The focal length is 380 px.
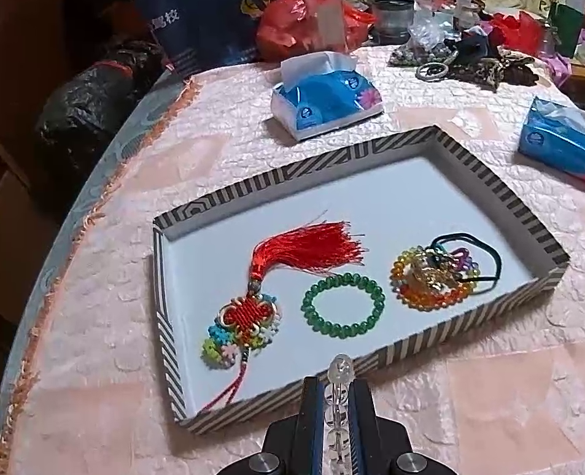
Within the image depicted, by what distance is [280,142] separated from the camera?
50.3 cm

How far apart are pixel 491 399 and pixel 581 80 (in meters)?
1.97

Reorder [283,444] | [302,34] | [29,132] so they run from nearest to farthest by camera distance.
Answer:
[283,444] < [302,34] < [29,132]

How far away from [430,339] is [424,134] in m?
0.26

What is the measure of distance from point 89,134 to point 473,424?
0.86 meters

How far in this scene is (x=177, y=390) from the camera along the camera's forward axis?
251 millimetres

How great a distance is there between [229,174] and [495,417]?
39.5 centimetres

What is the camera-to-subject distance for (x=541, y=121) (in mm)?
377

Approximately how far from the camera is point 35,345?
0.35 metres

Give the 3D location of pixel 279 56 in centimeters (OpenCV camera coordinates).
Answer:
(-3.4, -37.4, 71.3)

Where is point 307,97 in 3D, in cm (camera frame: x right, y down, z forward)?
(1.6, -18.8, 48.2)

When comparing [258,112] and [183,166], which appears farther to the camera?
[258,112]

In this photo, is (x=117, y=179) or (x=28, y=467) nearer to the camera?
(x=28, y=467)

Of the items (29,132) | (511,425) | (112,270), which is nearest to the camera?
(511,425)

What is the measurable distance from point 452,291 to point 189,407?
22.9cm

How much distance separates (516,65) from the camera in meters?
0.55

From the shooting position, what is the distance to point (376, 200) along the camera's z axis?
1.253ft

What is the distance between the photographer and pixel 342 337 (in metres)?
0.28

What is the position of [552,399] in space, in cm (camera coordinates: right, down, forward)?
(18.9, 11.2, 20.9)

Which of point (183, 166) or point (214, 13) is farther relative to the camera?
point (214, 13)

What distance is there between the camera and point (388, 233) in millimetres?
347

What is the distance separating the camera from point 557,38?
4.636ft

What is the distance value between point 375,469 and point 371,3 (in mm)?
858
